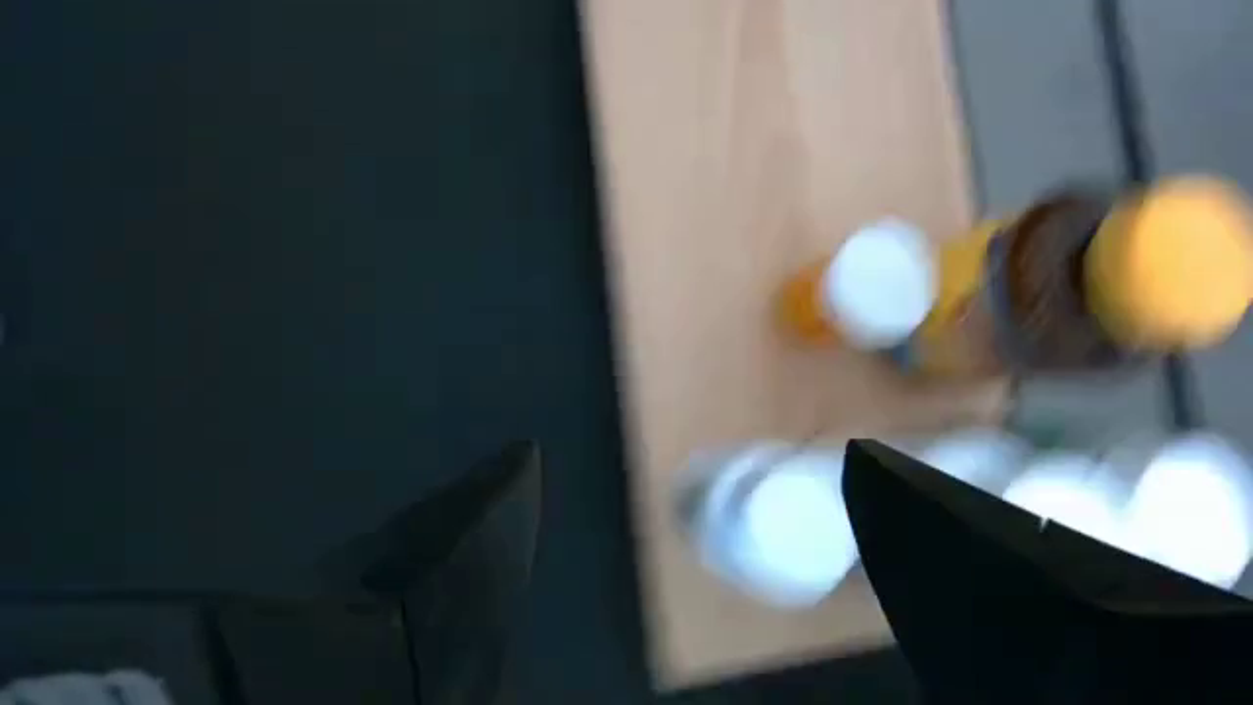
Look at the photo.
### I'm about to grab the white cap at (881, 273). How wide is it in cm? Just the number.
4.9

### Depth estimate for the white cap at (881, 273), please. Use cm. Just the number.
25.7

